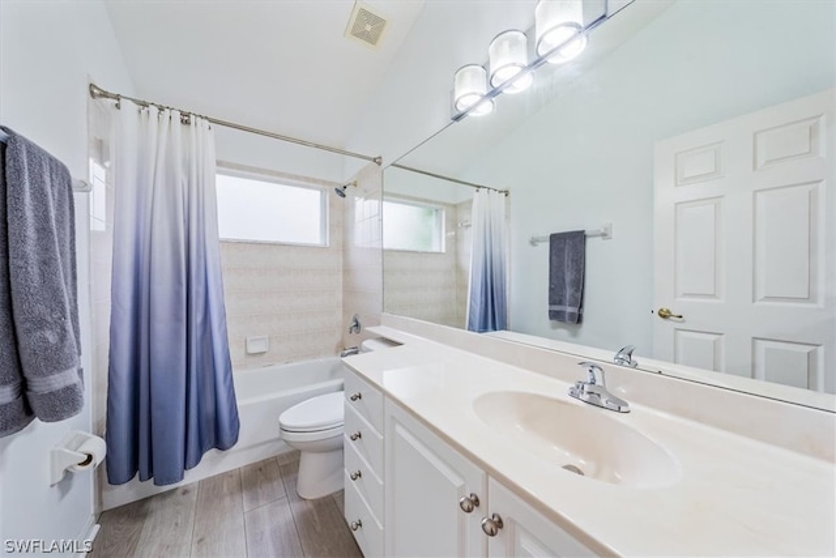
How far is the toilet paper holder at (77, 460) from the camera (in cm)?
108.4
